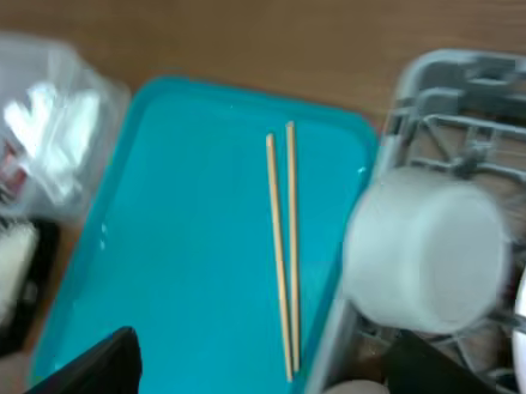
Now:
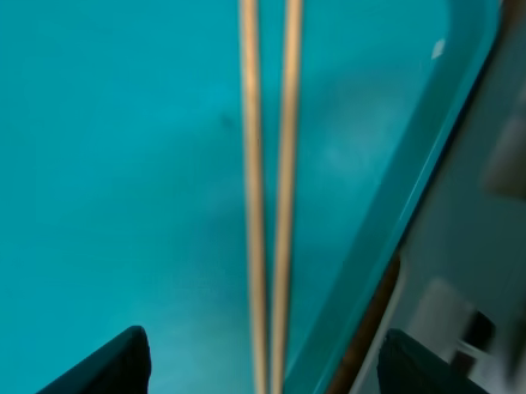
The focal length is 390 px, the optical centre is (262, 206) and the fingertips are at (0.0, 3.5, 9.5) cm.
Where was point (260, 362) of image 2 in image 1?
[287, 342]
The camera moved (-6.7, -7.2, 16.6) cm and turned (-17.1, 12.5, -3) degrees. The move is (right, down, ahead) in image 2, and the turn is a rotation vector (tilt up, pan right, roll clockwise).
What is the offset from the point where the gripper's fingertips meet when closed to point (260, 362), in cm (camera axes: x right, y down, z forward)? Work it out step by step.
Same point in image 1: (287, 342)
Lens distortion: small
Without the rotation = (287, 342) rotated by (17.1, -12.5, 3) degrees = (198, 220)
Parallax in y = 220 - 362 = -142 px
Pixels from centre = 220 - 206 = 14 px
Depth = (focal length * move down - pixels from centre * move ahead) / parallax = (390 * (-7.2) - 14 * 16.6) / (-142) = (-2808 - 232.4) / (-142) = -3040.4 / (-142) = 21.4 cm
Right of the camera = (x - centre x) * depth / focal length = (260 - 262) * 21.4 / 390 = -0.1 cm
Down from the camera = (y - centre y) * depth / focal length = (362 - 206) * 21.4 / 390 = 8.6 cm
From the fingertips = (right, down, depth) - fingertips = (-0.1, 8.6, 21.4) - (0.0, 3.5, 9.5) = (-0.1, 5.1, 11.9) cm
Is that point where the fingertips would close? no
